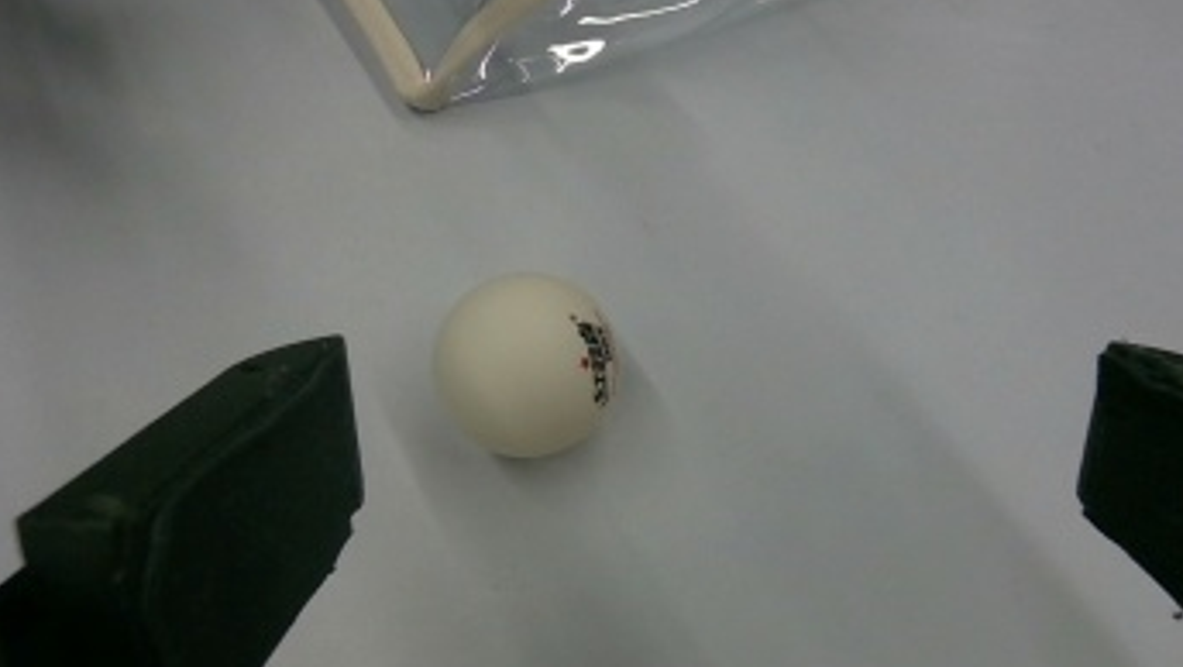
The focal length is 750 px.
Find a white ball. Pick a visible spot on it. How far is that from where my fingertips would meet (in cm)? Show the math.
Where the fingertips would meet: pixel (714, 362), depth ≈ 11.2 cm
White ball: pixel (527, 345), depth ≈ 14.6 cm
Ahead = object depth - fingertip depth = 14.6 - 11.2 = 3.4 cm
Right of the fingertips ≈ -3.4 cm
Down from the fingertips ≈ -0.1 cm
Distance = sqrt(ahead^2 + right^2 + down^2) = sqrt(3.4^2 + (-3.4)^2 + (-0.1)^2) = 4.8 cm
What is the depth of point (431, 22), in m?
0.246
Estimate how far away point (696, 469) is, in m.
0.176
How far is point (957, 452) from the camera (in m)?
0.185
